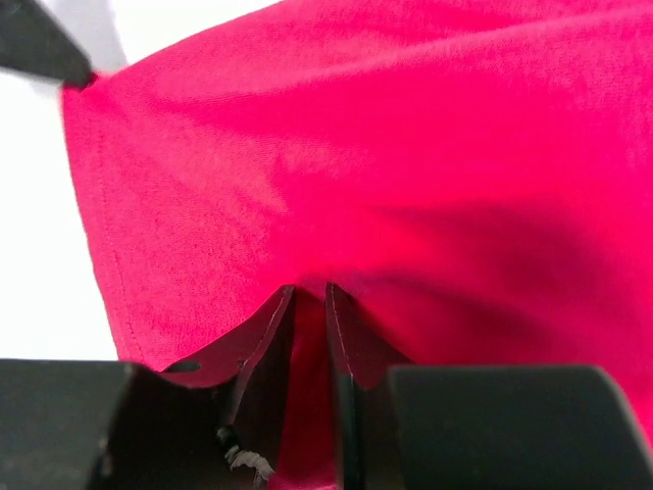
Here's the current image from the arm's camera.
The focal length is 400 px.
Q1. If the hand keeps moving straight where it points, how far until the fingertips are level with the red cloth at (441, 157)?
A1. About 1.7cm, forward only.

Q2. How far left or right of the fingertips is the red cloth?
A2. Close to 4.1cm to the right.

